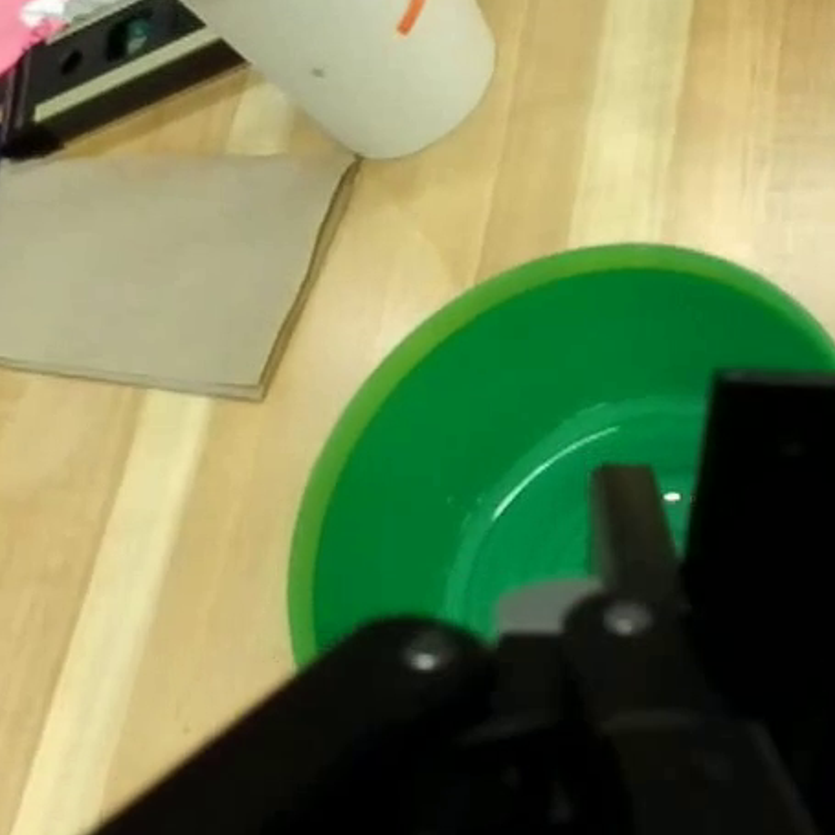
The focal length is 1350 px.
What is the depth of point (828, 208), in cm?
33.2
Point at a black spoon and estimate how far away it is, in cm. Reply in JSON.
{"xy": [784, 468], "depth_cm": 14.5}
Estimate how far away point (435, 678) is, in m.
0.114
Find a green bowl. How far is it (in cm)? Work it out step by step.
Position in the image: (445, 450)
Edge pixels: (289, 612), (766, 279)
Size in the image = √((766 - 289)² + (612 - 279)²) = 582 px
True size ≈ 11.9 cm
Distance = focal length · true size / size in the image = 1350 · 11.9 / 582 = 27.6 cm
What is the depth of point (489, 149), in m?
0.395
